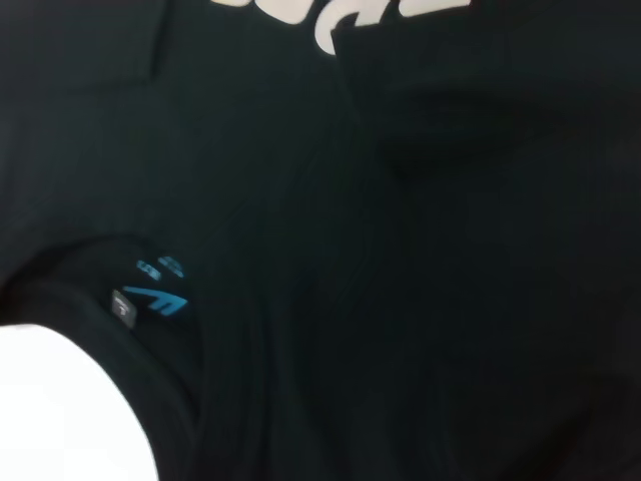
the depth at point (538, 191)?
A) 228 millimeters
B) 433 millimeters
A)
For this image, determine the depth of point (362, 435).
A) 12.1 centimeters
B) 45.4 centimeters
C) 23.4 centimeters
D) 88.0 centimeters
C)
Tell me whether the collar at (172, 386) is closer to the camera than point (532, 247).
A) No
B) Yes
A)
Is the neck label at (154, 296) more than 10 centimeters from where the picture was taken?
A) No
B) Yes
B)
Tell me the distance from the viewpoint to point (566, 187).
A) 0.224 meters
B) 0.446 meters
A)
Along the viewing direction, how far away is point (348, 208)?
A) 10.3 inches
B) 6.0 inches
A)
